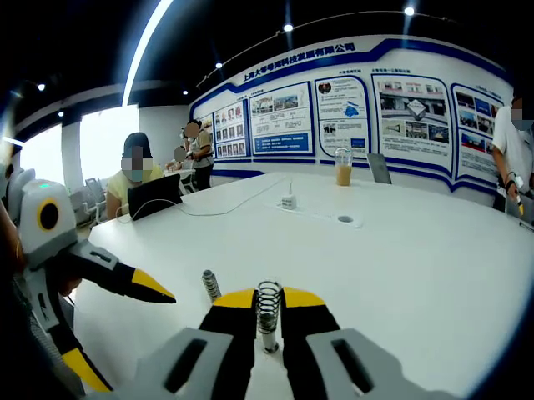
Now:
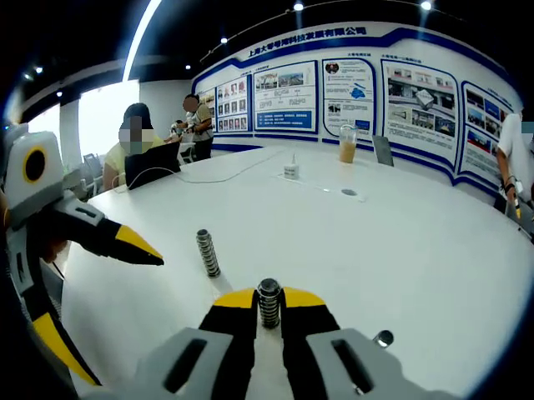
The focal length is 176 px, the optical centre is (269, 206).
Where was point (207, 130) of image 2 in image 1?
[207, 157]
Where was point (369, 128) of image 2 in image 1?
[364, 146]
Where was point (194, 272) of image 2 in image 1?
[201, 305]
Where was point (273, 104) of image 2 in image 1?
[269, 128]
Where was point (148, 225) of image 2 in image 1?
[155, 259]
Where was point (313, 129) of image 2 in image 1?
[310, 151]
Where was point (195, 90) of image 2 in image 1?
[193, 115]
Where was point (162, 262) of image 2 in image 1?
[174, 301]
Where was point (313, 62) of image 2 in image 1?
[306, 83]
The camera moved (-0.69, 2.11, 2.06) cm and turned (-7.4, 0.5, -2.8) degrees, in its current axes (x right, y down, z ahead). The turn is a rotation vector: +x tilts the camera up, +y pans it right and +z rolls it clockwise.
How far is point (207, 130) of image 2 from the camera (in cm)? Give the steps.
In image 1: (207, 157)
Lens distortion: too large to triangulate
Estimated depth ≈ 214.5 cm
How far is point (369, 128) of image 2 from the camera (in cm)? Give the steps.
In image 1: (364, 146)
Lens distortion: too large to triangulate
Estimated depth ≈ 164.5 cm
